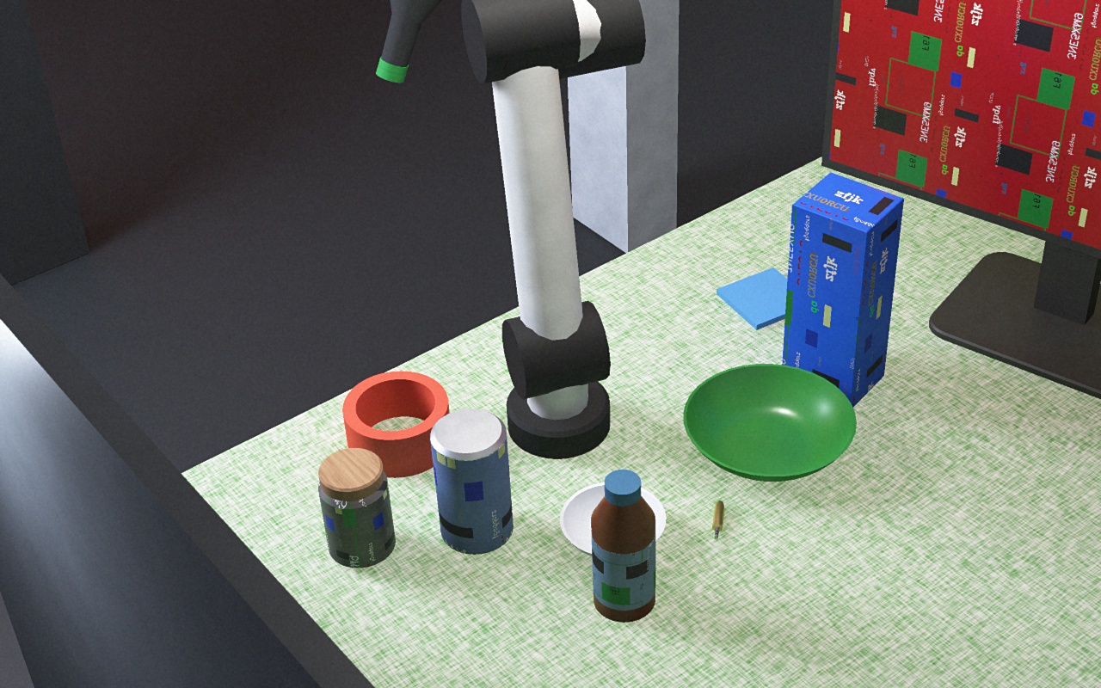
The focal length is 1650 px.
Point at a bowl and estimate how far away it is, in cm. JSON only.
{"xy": [769, 421], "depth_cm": 159.6}
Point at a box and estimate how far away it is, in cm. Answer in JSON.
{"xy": [842, 283], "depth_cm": 152.7}
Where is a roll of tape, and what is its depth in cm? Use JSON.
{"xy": [393, 403], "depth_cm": 161.7}
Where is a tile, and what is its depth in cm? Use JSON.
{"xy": [758, 297], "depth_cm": 174.7}
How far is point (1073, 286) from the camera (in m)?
1.67
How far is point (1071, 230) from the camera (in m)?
1.62
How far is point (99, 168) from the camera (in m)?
3.34
